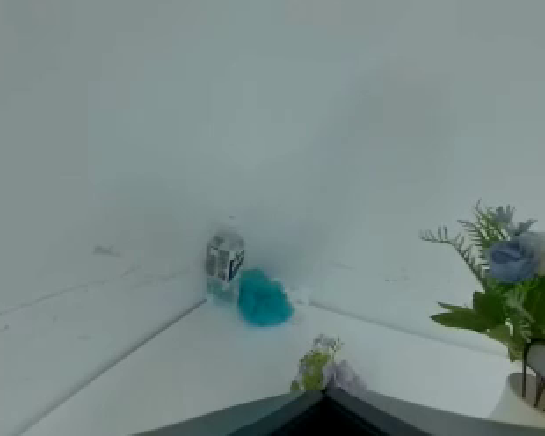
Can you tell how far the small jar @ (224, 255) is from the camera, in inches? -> 21.3
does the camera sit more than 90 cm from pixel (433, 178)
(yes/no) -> No
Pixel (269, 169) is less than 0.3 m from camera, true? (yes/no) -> No
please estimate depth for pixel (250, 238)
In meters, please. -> 0.685
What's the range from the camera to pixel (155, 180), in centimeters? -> 39.8
